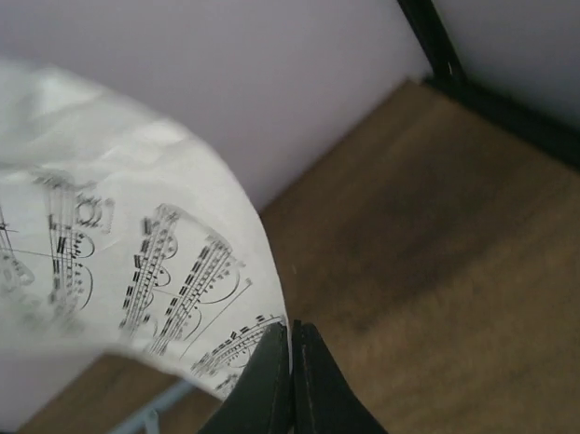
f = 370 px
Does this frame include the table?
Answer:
Yes.
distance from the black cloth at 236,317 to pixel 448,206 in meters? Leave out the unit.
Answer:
Can't see any black cloth.
